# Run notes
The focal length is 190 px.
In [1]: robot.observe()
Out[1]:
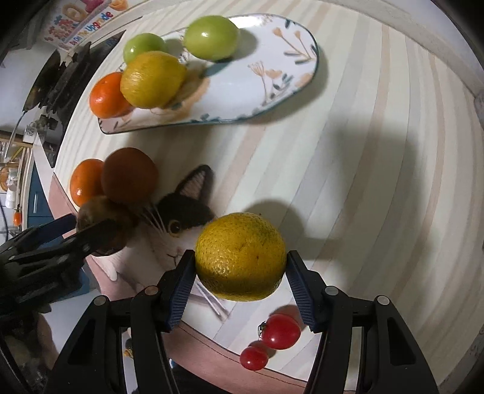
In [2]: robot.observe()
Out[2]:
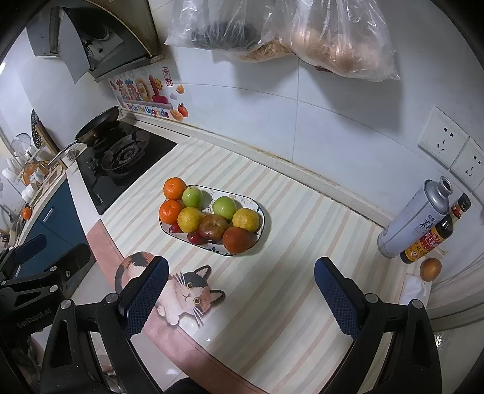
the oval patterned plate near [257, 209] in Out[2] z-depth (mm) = 445
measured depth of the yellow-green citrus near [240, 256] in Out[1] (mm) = 95
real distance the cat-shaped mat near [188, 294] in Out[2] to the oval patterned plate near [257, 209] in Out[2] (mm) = 255
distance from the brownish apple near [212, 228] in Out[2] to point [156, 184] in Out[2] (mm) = 306
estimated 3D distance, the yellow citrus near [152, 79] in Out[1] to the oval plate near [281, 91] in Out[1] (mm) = 111
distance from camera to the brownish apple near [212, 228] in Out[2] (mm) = 388
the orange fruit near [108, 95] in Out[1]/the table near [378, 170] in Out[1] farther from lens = orange fruit
